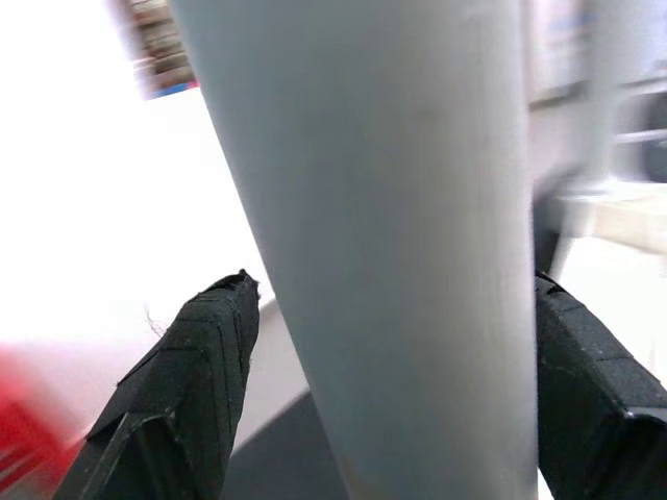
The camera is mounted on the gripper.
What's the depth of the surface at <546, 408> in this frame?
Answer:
The surface at <546, 408> is at a depth of 7.1 cm.
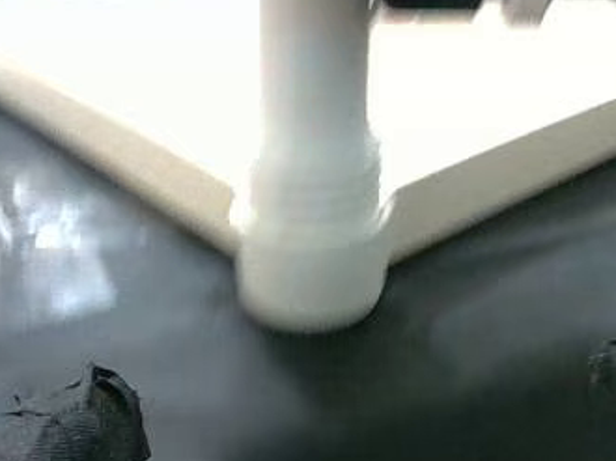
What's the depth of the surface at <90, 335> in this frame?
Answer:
The surface at <90, 335> is at a depth of 20.8 cm.
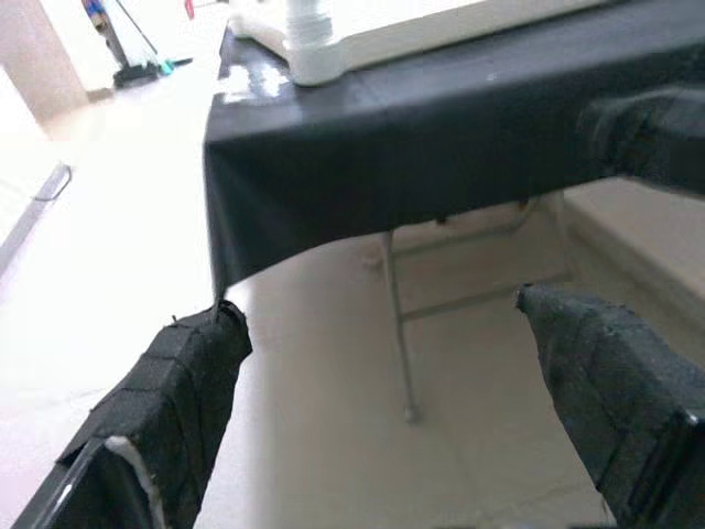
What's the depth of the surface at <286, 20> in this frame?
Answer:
The surface at <286, 20> is at a depth of 36.8 cm.
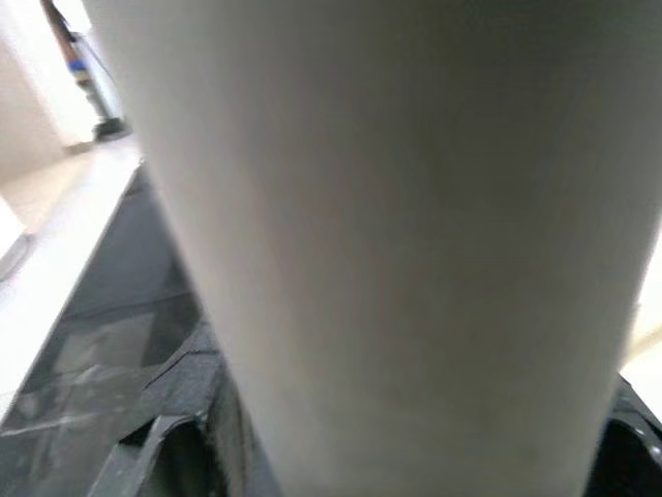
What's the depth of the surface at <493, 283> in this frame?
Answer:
The surface at <493, 283> is at a depth of 6.6 cm.
